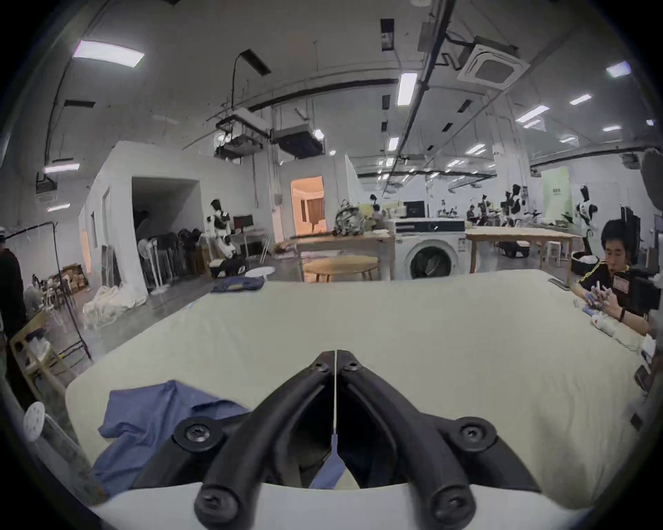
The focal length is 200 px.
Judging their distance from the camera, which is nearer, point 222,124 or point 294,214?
point 222,124

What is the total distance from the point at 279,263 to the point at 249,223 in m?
1.90

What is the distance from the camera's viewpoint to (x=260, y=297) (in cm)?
85.5

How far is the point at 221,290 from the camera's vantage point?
0.91m

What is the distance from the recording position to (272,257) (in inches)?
207.00

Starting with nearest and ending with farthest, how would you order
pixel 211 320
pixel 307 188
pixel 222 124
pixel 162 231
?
pixel 211 320, pixel 222 124, pixel 162 231, pixel 307 188

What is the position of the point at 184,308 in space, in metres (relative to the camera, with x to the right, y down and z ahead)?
(-0.677, 0.200, 0.727)

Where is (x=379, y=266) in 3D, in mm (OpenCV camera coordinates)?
(429, 9, 1747)

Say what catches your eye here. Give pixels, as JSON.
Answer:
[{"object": "shirt", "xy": [154, 411]}]

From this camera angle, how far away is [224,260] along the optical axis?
3.41 m

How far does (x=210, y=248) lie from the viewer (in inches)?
172.58

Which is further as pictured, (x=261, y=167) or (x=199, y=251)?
(x=261, y=167)

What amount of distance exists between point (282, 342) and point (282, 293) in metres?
0.41

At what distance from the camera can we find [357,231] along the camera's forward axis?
165.7 centimetres

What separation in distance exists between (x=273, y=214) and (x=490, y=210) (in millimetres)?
7151

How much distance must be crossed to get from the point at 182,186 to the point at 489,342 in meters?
5.98

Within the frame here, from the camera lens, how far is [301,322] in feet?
2.10

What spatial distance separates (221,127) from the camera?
3590mm
